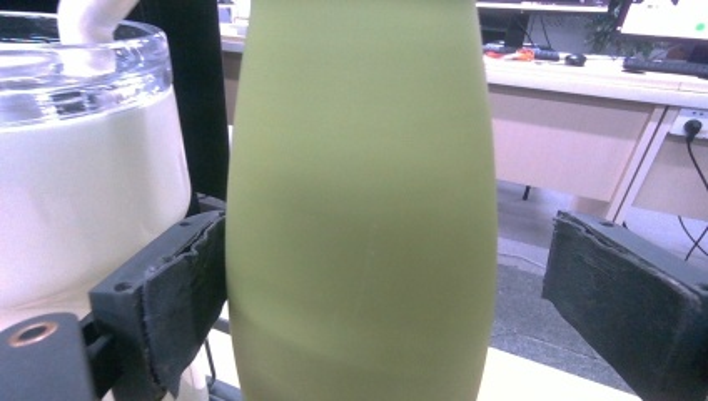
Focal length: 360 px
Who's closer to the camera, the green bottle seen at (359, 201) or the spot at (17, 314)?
The green bottle seen at (359, 201)
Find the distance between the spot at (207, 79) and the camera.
~127.7 cm
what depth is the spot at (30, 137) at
~9.1 cm
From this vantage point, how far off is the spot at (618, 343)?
~7.4 cm
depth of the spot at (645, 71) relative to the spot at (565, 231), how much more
~110.1 cm
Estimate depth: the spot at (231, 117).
~165.8 cm
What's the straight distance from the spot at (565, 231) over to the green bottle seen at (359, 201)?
~5.8 cm
